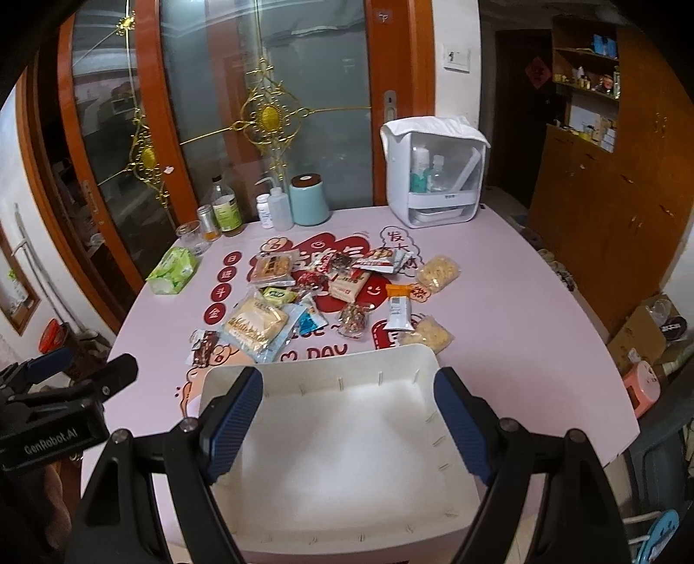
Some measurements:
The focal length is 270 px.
Need the closer of the spot at pixel x=420, y=472 and the spot at pixel x=183, y=202 to the camera. -> the spot at pixel x=420, y=472
How far is the spot at pixel x=305, y=466 to the spot at pixel x=529, y=276, in m? -> approximately 0.636m
quick q: the spot at pixel x=376, y=145 farther from cam than the spot at pixel x=529, y=276? -> yes
depth from camera for the spot at pixel x=318, y=134
(in m) -> approximately 0.681m
